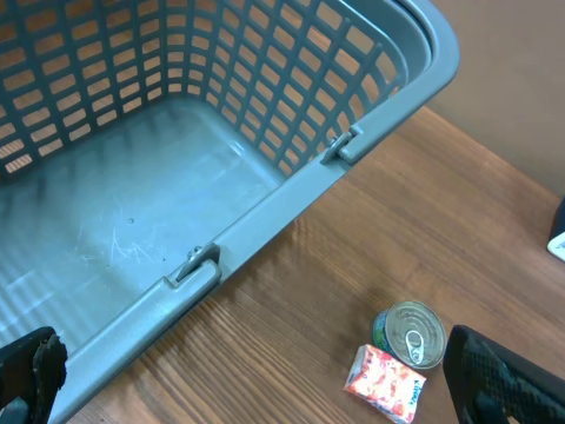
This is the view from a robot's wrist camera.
Q: Splitting the image down the middle and listing items per half, on which half's list, right or left, does the container at (114, 134) not appear?
A: Right.
Q: If someone said the camera shows the can at (410, 330) on the gripper's right, would you agree or disagree?
A: Agree.
